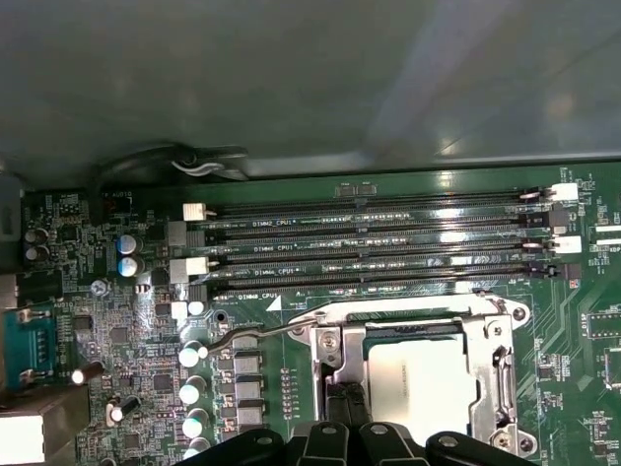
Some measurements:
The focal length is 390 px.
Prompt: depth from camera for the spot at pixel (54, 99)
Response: 8.5 centimetres

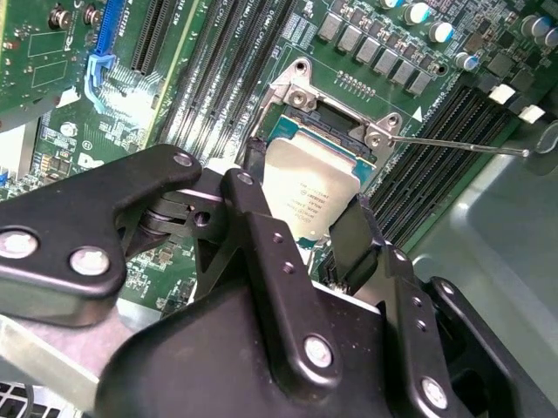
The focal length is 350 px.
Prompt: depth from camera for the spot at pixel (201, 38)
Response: 15.8 centimetres

